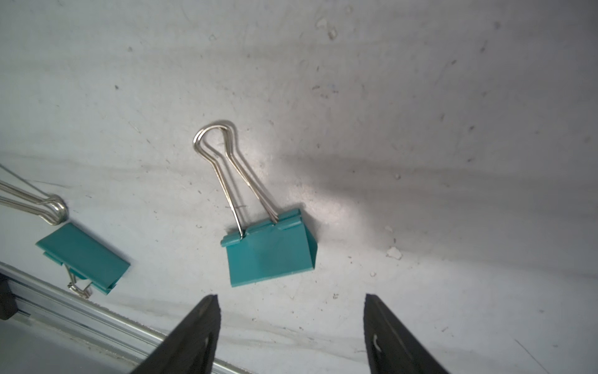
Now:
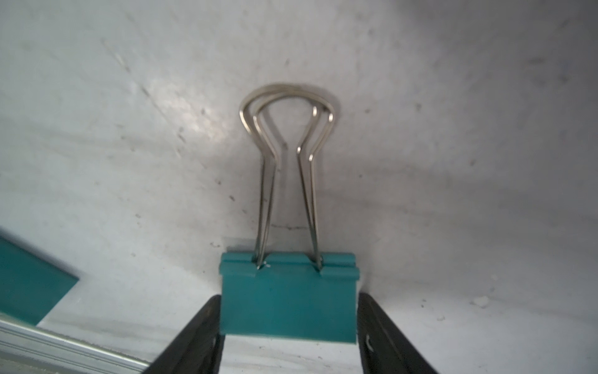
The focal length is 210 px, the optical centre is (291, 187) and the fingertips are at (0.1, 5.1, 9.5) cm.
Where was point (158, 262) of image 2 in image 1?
[171, 245]
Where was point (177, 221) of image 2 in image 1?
[175, 212]
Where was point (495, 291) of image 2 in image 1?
[398, 242]
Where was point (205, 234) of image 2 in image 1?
[191, 219]
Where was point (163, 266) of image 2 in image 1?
[174, 247]
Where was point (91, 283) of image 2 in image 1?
[137, 267]
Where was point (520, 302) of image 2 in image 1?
[425, 250]
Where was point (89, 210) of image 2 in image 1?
[131, 212]
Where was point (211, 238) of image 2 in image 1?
[195, 221]
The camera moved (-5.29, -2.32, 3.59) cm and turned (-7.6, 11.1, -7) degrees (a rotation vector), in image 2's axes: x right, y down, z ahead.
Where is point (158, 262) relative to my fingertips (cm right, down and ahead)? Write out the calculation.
Same point in image 1: (171, 245)
Lens distortion: small
Corrected for the turn = (171, 245) rotated by (7.6, -11.1, 7) degrees = (108, 203)
Parallax in y = 203 − 262 = -59 px
Pixels from centre = 203 − 187 = 16 px
Depth = (focal length × move down − pixels from centre × move ahead) / parallax = (210 × (-2.32) − 16 × 3.59) / (-59) = (-487.2 − 57.44) / (-59) = -544.64 / (-59) = 9.2 cm
Right of the camera ≈ -5.9 cm
Down from the camera ≈ 3.1 cm
From the fingertips = (right, down, depth) − fingertips = (-5.9, 3.1, 9.2) − (0.1, 5.1, 9.5) = (-6.0, -2.0, -0.3) cm
Between the fingers? no
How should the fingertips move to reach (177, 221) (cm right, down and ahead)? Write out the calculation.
Same point in image 1: (175, 212)
Lens distortion: small
Corrected for the turn = (175, 212) rotated by (7.6, -11.1, 7) degrees = (114, 167)
Parallax in x = 114 − 177 = -63 px
Pixels from centre = 114 − 291 = -177 px
Depth = (focal length × move right − pixels from centre × move ahead) / parallax = (210 × (-5.29) − (-177) × 3.59) / (-63) = (-1110.9 − (-635.43)) / (-63) = -475.47 / (-63) = 7.5 cm
Right of the camera = (x − centre x) × depth / focal length = (177 − 291) × 7.5 / 210 = -4.1 cm
Down from the camera = (y − centre y) × depth / focal length = (221 − 187) × 7.5 / 210 = 1.2 cm
From the fingertips = (right, down, depth) − fingertips = (-4.1, 1.2, 7.5) − (0.1, 5.1, 9.5) = (-4.2, -3.9, -2.0) cm
Between the fingers? no
